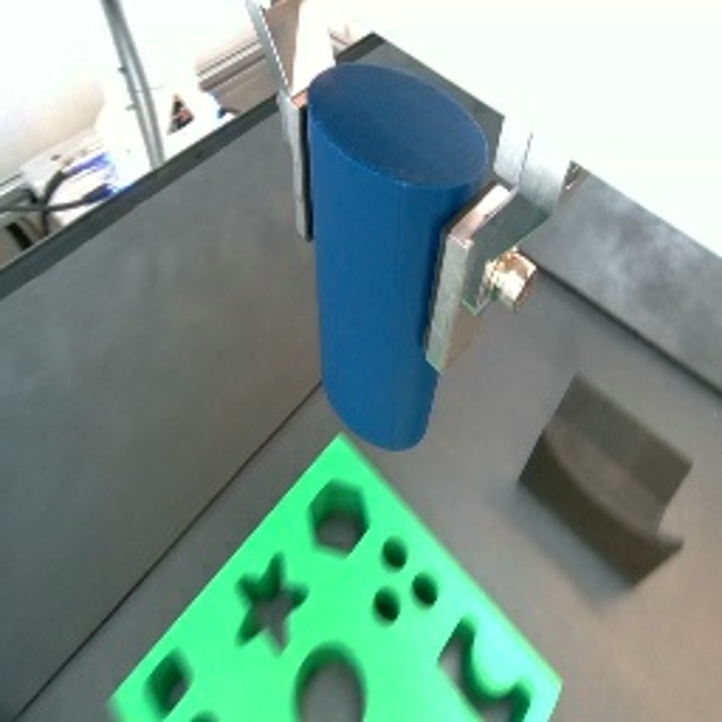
> So how far away from us is the spot at x=291, y=376 in this picture?
47.5 centimetres
> How much distance separates the camera from the spot at x=644, y=306?
52.2 centimetres
> From the camera's point of view, is the spot at x=184, y=506 more than 100 centimetres away? True or false?
False
> How far is the spot at x=627, y=525 from me, looking through this camera?
36.5 centimetres
